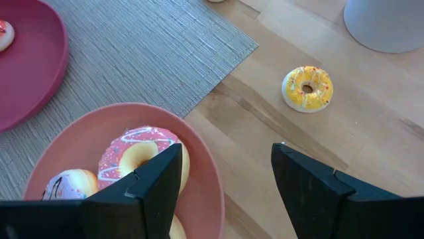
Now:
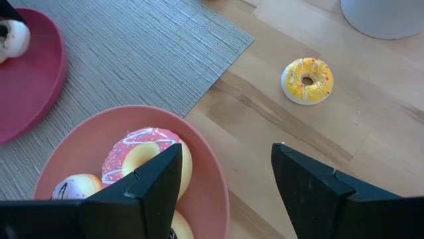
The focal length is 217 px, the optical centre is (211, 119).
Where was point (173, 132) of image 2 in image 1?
[173, 132]
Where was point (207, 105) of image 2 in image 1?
[207, 108]
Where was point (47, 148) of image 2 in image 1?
[43, 140]
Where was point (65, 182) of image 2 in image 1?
[60, 177]
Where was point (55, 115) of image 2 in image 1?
[54, 107]
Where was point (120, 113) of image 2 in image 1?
[120, 109]
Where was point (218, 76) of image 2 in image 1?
[220, 79]
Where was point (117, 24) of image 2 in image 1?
[122, 20]
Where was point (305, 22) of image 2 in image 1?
[308, 32]
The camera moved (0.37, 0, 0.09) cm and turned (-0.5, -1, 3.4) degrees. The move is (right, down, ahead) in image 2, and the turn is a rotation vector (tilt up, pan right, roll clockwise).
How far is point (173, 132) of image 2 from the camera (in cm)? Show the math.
Match in image 1: (173, 132)
Lens distortion: small
Without the rotation = (173, 132) rotated by (0.5, 1, -3.4) degrees = (178, 132)
Disparity in x = 178 − 173 = 5 px, too small to triangulate
Depth ≈ 21.4 cm
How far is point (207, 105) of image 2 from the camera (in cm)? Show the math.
Match in image 1: (207, 108)
Lens distortion: small
Without the rotation = (207, 108) rotated by (0.5, 1, -3.4) degrees = (210, 106)
Disparity in x = 210 − 207 = 3 px, too small to triangulate
Depth ≈ 24.0 cm
